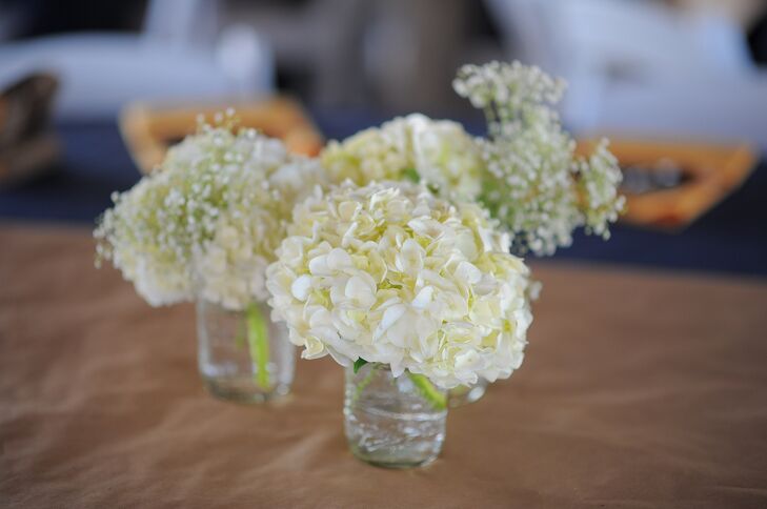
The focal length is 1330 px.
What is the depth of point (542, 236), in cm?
105.1
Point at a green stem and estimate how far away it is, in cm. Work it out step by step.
Location: (258, 344)
Opposite edges: (253, 303), (264, 388)
Apparent span = sqrt((264 - 253)^2 + (388 - 303)^2) = 86 px
Real span ≈ 6.9 cm
Depth = focal length * real span / apparent span = 1330 * 6.9 / 86 = 106.7 cm
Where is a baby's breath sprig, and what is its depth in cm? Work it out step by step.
Location: (538, 161)
Opposite edges: (485, 64), (571, 241)
Apparent span = sqrt((571 - 485)^2 + (241 - 64)^2) = 197 px
Real span ≈ 15.5 cm
Depth = focal length * real span / apparent span = 1330 * 15.5 / 197 = 104.6 cm
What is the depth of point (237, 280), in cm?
100.6
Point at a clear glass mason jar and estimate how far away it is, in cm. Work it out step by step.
Location: (394, 416)
Opposite edges: (346, 381), (439, 451)
Apparent span = sqrt((439 - 346)^2 + (451 - 381)^2) = 116 px
Real span ≈ 8.6 cm
Depth = focal length * real span / apparent span = 1330 * 8.6 / 116 = 98.6 cm
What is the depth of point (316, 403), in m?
1.104
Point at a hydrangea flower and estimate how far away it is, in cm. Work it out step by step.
Location: (401, 283)
Opposite edges: (279, 249), (529, 321)
Apparent span = sqrt((529 - 279)^2 + (321 - 249)^2) = 260 px
Real span ≈ 17.6 cm
Depth = focal length * real span / apparent span = 1330 * 17.6 / 260 = 90.0 cm
